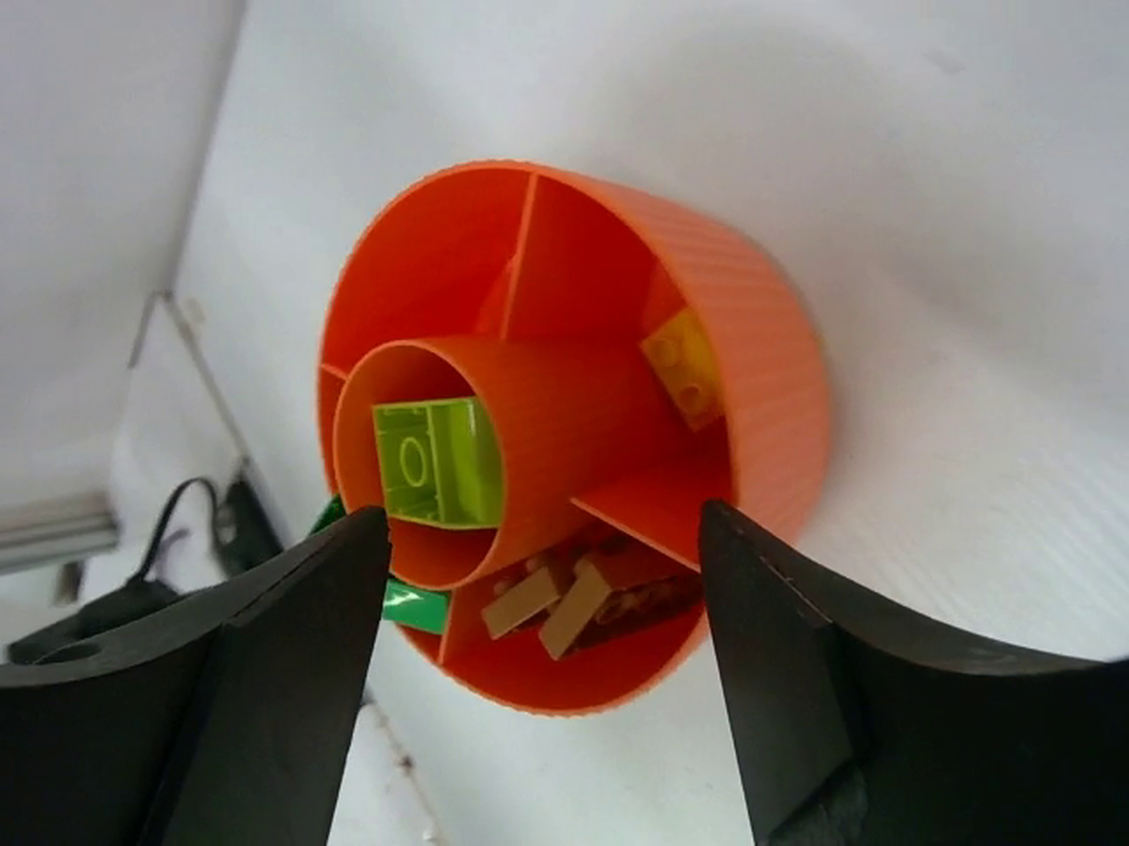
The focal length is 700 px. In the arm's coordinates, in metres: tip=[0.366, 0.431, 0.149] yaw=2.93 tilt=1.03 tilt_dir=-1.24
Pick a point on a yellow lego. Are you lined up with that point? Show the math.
Yellow lego: pixel (680, 353)
Going straight down, the gripper lands at: (629, 500)
Error right in the image ≈ -0.010 m (measured parallel to the ground, though from here the point appears right of the landing spot)
Error up in the image ≈ 0.038 m
Image right, in the arm's axes = (cos(yaw), sin(yaw)) = (cos(2.93), sin(2.93)) = (-0.978, 0.210)
Image up, in the arm's axes = (-sin(yaw), cos(yaw)) = (-0.210, -0.978)
Move = error right × image right + error up × image up = -0.010 × (-0.978, 0.210) + 0.038 × (-0.210, -0.978) = (0.002, -0.039) m
New position = tip + move = (0.366, 0.431) + (0.002, -0.039) = (0.368, 0.392) m
Length of the move = √(0.002² + (-0.039)²) = 0.039 m
Lined up (within 0.02 m)? 0.039 ≥ 0.02, so no
